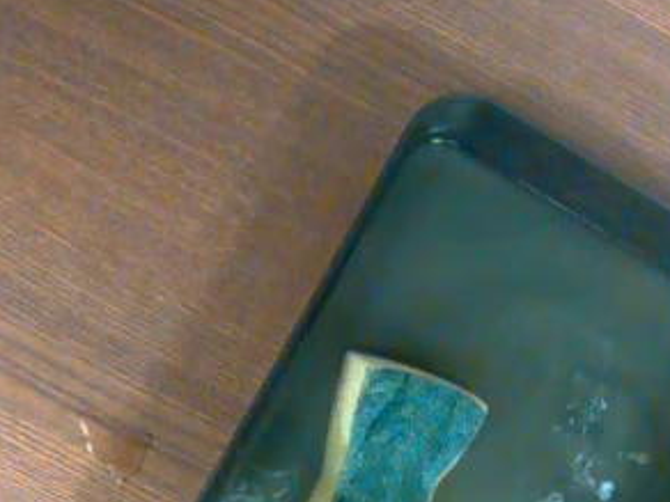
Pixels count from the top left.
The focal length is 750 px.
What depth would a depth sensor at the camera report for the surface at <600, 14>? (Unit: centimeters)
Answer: approximately 35.4 cm
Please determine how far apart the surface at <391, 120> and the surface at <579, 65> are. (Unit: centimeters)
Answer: approximately 9.0 cm
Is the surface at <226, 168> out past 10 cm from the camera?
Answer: yes
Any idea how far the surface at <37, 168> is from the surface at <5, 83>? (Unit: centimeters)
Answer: approximately 3.9 cm
